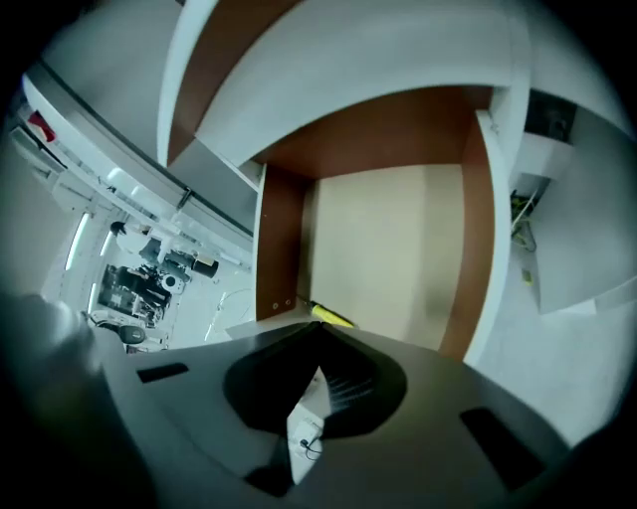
- What's the z-distance of the pale drawer floor near 398,239 from the camera?
- 7.5 inches
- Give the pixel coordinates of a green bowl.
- no green bowl in this image
- In this photo, does the spot at pixel 304,206 lie less than 20 inches from the point the shot was taken from?
- yes
- camera to the spot at pixel 329,291 distance pls
- 10.3 inches
